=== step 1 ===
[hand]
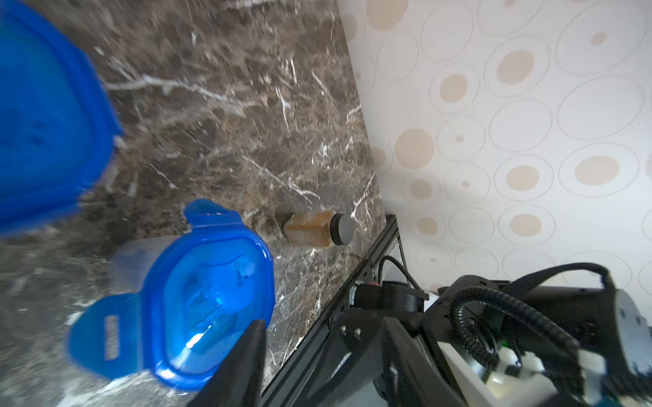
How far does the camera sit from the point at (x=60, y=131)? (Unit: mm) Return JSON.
{"value_mm": 93}
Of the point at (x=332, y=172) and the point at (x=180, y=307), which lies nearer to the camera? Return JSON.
{"value": "point at (x=180, y=307)"}
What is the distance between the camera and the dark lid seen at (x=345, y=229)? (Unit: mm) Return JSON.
{"value_mm": 320}
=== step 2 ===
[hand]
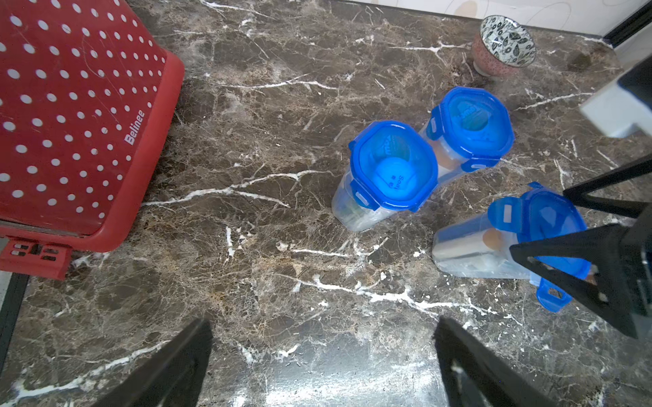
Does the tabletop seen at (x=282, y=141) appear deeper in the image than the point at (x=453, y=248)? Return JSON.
{"value": true}
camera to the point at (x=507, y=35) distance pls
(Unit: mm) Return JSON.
{"value_mm": 461}
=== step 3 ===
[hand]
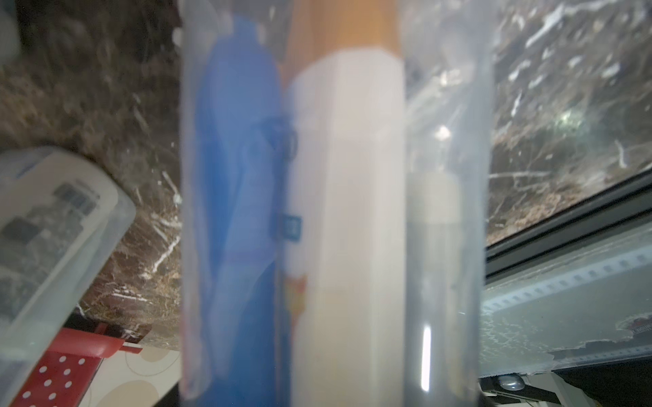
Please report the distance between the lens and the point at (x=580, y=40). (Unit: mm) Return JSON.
{"value_mm": 97}
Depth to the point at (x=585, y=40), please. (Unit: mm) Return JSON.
{"value_mm": 97}
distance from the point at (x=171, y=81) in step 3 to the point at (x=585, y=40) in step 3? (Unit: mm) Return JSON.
{"value_mm": 186}
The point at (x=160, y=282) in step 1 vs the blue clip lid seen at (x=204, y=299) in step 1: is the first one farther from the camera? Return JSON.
{"value": false}
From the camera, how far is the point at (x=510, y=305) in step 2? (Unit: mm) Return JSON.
{"value_mm": 346}
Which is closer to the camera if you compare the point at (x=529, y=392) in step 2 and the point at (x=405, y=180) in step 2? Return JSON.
{"value": "point at (x=529, y=392) in step 2"}
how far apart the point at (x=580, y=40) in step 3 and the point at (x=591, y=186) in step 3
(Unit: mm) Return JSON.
{"value_mm": 104}
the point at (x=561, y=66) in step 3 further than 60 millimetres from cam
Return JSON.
{"value": true}
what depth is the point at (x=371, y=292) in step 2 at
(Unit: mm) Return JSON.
{"value_mm": 321}
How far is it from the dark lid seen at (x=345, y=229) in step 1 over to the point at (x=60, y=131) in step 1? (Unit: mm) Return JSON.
{"value_mm": 273}
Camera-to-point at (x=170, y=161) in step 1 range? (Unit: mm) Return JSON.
{"value_mm": 251}
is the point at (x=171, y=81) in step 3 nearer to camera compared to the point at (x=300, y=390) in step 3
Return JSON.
{"value": false}
